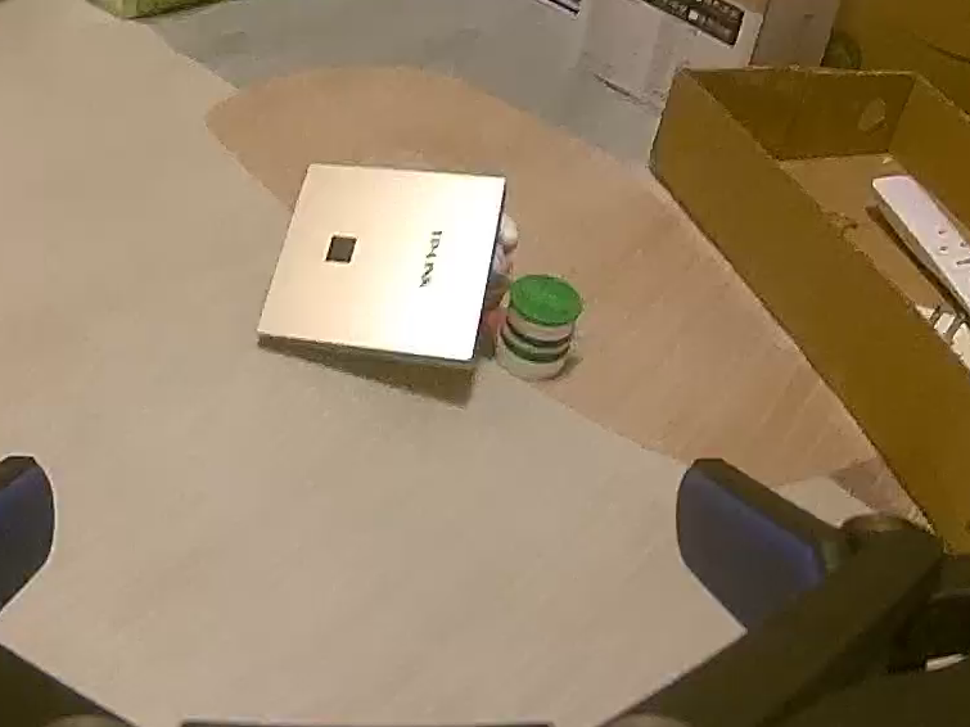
How wide must the gripper open to fit around the flat square silver box at (388, 269) (metres)? 0.087 m
Give me the range from the camera to the flat square silver box at (388, 269). Report lengths in metres. 0.385 m
If you measured straight from the green lid at (544, 298) to the flat square silver box at (388, 269) with a ruler, what would you get (metres)? 0.064 m
